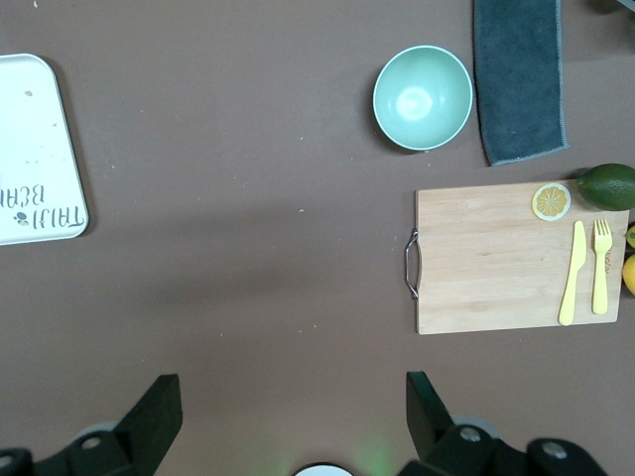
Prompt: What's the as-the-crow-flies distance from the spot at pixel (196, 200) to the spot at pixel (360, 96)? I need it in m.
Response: 0.291

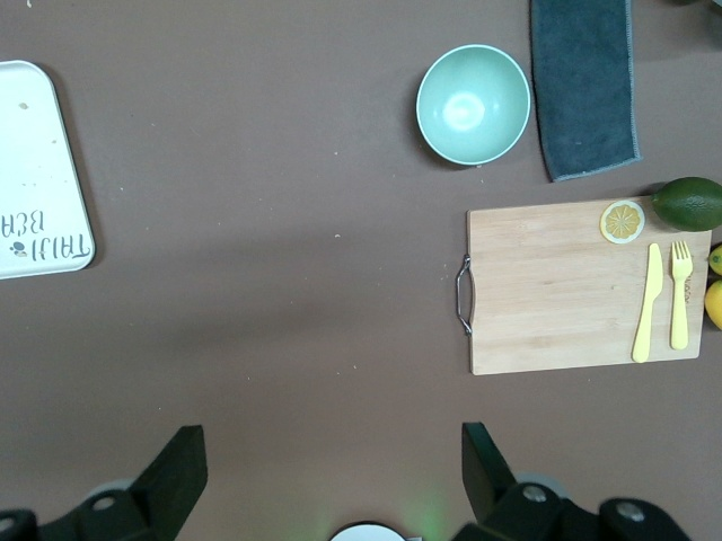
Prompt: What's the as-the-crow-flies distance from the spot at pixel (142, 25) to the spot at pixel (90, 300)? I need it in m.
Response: 0.370

